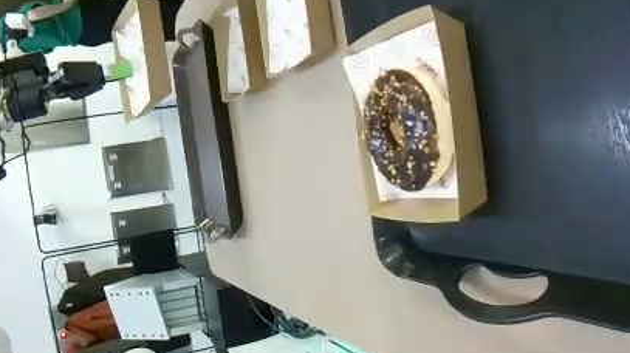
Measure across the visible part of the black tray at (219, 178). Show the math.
Physical size: about 41.0 cm
Opposite edges: (191, 28), (222, 236)
Size in the image = sqrt((222 - 191)^2 + (236 - 28)^2) = 210 px
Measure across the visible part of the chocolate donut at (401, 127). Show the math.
Physical size: about 9.2 cm
Opposite edges: (393, 69), (409, 191)
Size in the image = sqrt((409 - 393)^2 + (191 - 69)^2) = 123 px
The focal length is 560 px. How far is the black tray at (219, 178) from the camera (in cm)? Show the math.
Depth = focal length * physical size / size in the image = 560 * 41.0 / 210 = 109.3 cm
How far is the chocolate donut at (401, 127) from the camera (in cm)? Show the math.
Depth = focal length * physical size / size in the image = 560 * 9.2 / 123 = 41.9 cm
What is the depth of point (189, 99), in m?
1.15
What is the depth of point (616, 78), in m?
0.24
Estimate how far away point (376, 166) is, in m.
0.45
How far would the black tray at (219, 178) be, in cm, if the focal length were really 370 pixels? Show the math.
Depth = focal length * physical size / size in the image = 370 * 41.0 / 210 = 72.2 cm
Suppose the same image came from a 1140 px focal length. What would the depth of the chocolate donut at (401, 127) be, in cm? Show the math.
Depth = focal length * physical size / size in the image = 1140 * 9.2 / 123 = 85.3 cm
